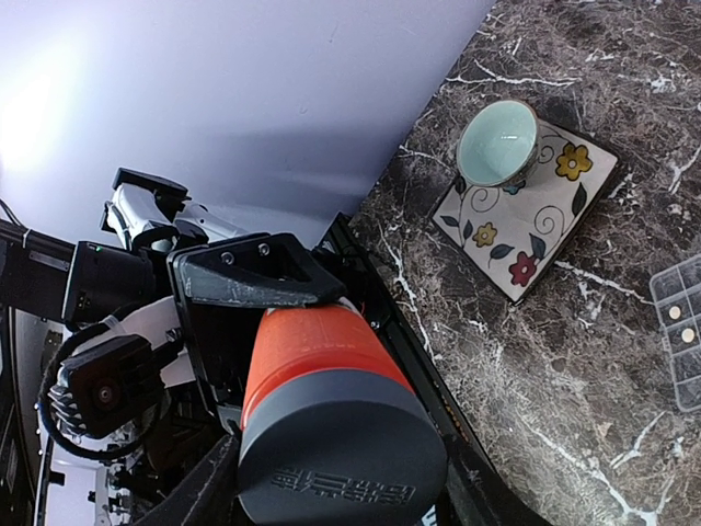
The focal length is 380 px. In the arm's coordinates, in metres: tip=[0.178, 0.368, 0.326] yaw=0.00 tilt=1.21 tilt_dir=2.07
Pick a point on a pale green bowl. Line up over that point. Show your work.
Pale green bowl: at (497, 147)
Going straight down, the gripper lands at: (341, 454)
Error right in the picture ~ -0.031 m (measured parallel to the ground, though from here the point appears right of the landing spot)
Error up in the picture ~ 0.338 m
Picture right, in the arm's axes = (cos(yaw), sin(yaw)) = (cos(0.00), sin(0.00)) = (1.000, 0.000)
Picture up, in the arm's axes = (-sin(yaw), cos(yaw)) = (0.000, 1.000)
Move = error right * picture right + error up * picture up = -0.031 * (1.000, 0.000) + 0.338 * (0.000, 1.000) = (-0.031, 0.338) m
Target = tip + move = (0.178, 0.368) + (-0.031, 0.338) = (0.147, 0.706) m
Distance to move = sqrt((-0.031)**2 + 0.338**2) = 0.339 m
Already lined up (within 0.02 m)? 0.339 >= 0.02, so no
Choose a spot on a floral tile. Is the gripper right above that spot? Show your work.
Floral tile: at (512, 230)
Going straight down, the gripper lands at: (341, 454)
Error right in the picture ~ -0.062 m (measured parallel to the ground, though from here the point appears right of the landing spot)
Error up in the picture ~ 0.243 m
Picture right, in the arm's axes = (cos(yaw), sin(yaw)) = (cos(0.00), sin(0.00)) = (1.000, 0.000)
Picture up, in the arm's axes = (-sin(yaw), cos(yaw)) = (0.000, 1.000)
Move = error right * picture right + error up * picture up = -0.062 * (1.000, 0.000) + 0.243 * (0.000, 1.000) = (-0.062, 0.243) m
Target = tip + move = (0.178, 0.368) + (-0.062, 0.243) = (0.116, 0.611) m
Distance to move = sqrt((-0.062)**2 + 0.243**2) = 0.251 m
Lined up (within 0.02 m)? 0.251 >= 0.02, so no
